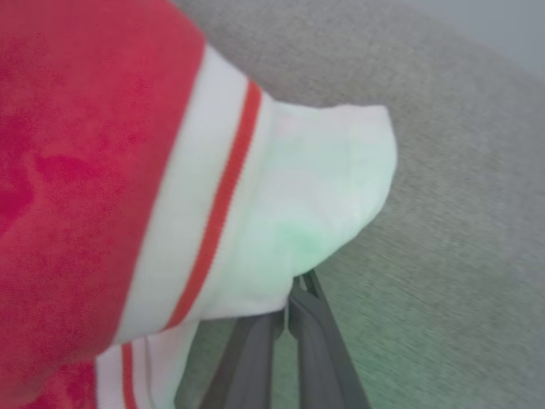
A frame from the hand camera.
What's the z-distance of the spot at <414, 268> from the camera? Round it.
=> I'd estimate 14 cm.
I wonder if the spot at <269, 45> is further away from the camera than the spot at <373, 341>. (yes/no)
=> yes
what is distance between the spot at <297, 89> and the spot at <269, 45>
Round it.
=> Around 3 cm, point to point.
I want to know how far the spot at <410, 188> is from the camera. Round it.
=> It's roughly 15 cm from the lens.
